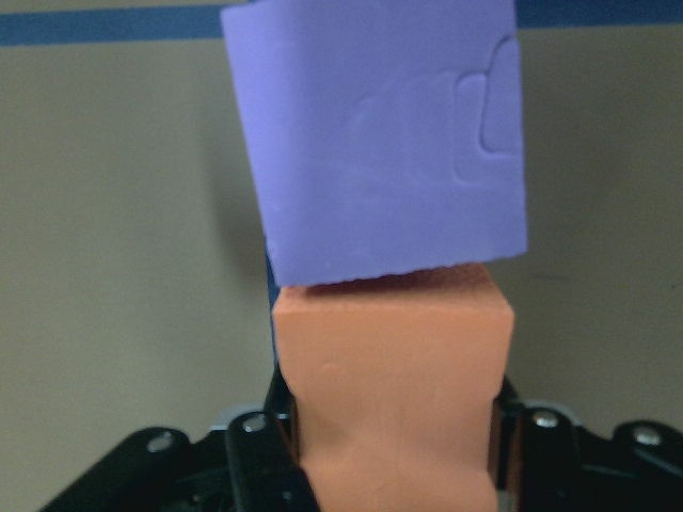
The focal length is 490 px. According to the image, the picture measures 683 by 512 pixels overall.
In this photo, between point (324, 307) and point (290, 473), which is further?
point (324, 307)

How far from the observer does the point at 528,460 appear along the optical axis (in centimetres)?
9.4

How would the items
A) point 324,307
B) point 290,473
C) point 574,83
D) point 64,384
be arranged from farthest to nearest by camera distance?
point 64,384, point 574,83, point 324,307, point 290,473

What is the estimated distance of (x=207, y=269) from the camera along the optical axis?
6.88 inches

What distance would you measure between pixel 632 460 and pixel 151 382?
15.7cm

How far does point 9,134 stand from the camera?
16.8cm

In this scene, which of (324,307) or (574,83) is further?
(574,83)

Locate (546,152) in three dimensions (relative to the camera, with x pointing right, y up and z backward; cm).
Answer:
(6.4, 3.3, -15.6)

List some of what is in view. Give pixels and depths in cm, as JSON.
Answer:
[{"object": "orange block", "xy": [388, 362], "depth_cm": 11.8}]

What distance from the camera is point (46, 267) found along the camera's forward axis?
0.18m

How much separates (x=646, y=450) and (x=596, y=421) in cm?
8.6

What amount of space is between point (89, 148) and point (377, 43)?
0.388 ft

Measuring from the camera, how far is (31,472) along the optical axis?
0.20 metres

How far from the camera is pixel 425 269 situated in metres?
0.13

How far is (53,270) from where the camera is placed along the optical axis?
178 millimetres

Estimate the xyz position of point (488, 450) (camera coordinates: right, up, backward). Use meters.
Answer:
(0.036, -0.049, -0.125)

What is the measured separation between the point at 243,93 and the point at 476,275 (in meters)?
0.07

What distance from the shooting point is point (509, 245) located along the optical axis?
103 mm
